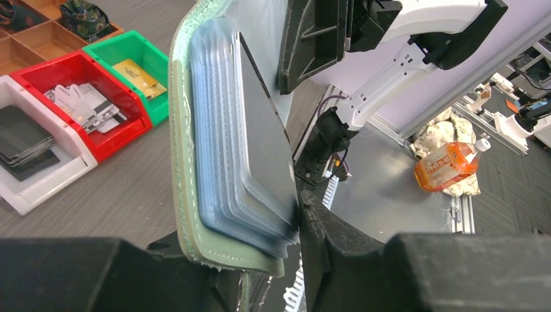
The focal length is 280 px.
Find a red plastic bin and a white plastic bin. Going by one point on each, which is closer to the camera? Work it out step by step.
Red plastic bin: at (75, 68), depth ≈ 51.3 cm
White plastic bin: at (25, 194), depth ≈ 38.6 cm
Depths: 38.6 < 51.3
Closer to the camera: white plastic bin
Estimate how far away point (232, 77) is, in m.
0.075
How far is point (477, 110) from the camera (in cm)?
133.2
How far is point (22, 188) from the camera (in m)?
0.423
